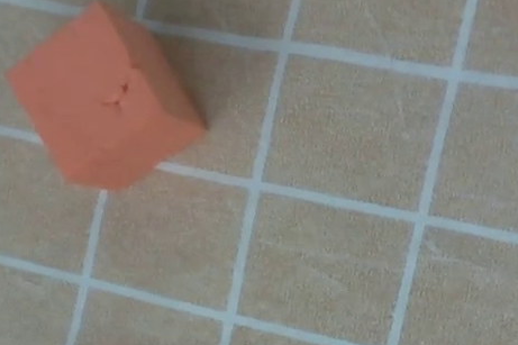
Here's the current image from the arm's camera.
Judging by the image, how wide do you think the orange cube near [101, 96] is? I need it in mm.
43
